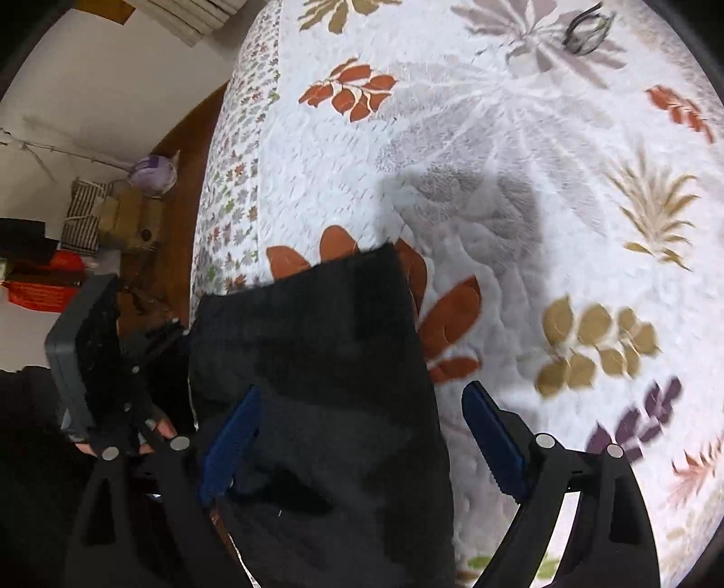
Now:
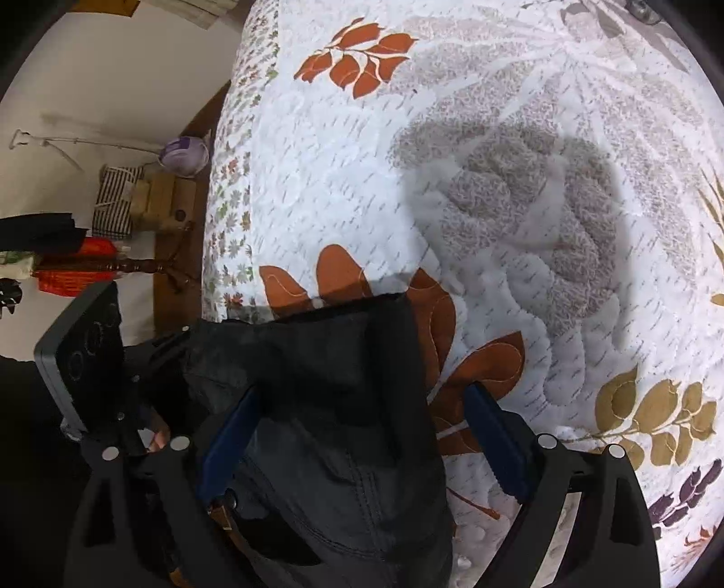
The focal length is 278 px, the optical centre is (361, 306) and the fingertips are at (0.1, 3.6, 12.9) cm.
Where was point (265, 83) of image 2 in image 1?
[268, 104]
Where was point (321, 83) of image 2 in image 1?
[324, 108]
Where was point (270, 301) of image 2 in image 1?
[275, 275]
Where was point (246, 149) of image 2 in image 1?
[253, 156]
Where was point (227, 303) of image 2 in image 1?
[228, 286]
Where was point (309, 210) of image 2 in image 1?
[314, 201]
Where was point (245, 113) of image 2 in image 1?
[251, 127]
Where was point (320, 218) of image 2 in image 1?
[323, 207]
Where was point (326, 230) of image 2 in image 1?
[328, 215]
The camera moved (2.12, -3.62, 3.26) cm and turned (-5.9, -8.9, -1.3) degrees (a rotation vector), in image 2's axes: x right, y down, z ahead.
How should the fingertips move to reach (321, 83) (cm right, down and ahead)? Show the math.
Match in image 1: (324, 108)
Lens distortion: significant, but it mostly cancels in the depth
Corrected for the turn = (324, 108) rotated by (5.9, 8.9, 1.3) degrees = (371, 63)
Parallax in x = 371 − 321 = 50 px
Pixels from centre = 371 − 361 = 10 px
Depth = (focal length × move right − pixels from centre × move ahead) / parallax = (278 × 2.12 − 10 × 3.26) / 50 = (589.36 − 32.6) / 50 = 556.76 / 50 = 11.1 cm
Right of the camera ≈ -2.1 cm
Down from the camera ≈ -11.9 cm
From the fingertips = (right, down, depth) − fingertips = (-2.1, -11.9, 11.1) − (0.1, 3.6, 12.9) = (-2.2, -15.5, -1.8) cm
Between the fingers? no
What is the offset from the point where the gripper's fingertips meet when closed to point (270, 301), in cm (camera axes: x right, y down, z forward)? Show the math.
Match in image 1: (275, 275)
Lens distortion: small
Corrected for the turn = (275, 275) rotated by (5.9, 8.9, 1.3) degrees = (321, 246)
Parallax in y = 246 − 301 = -55 px
Pixels from centre = 246 − 306 = -60 px
Depth = (focal length × move down − pixels from centre × move ahead) / parallax = (278 × (-3.62) − (-60) × 3.26) / (-55) = (-1006.36 − (-195.6)) / (-55) = -810.76 / (-55) = 14.7 cm
Right of the camera ≈ -5.0 cm
Down from the camera ≈ -0.3 cm
From the fingertips = (right, down, depth) − fingertips = (-5.0, -0.3, 14.7) − (0.1, 3.6, 12.9) = (-5.1, -3.9, 1.8) cm
Between the fingers? no
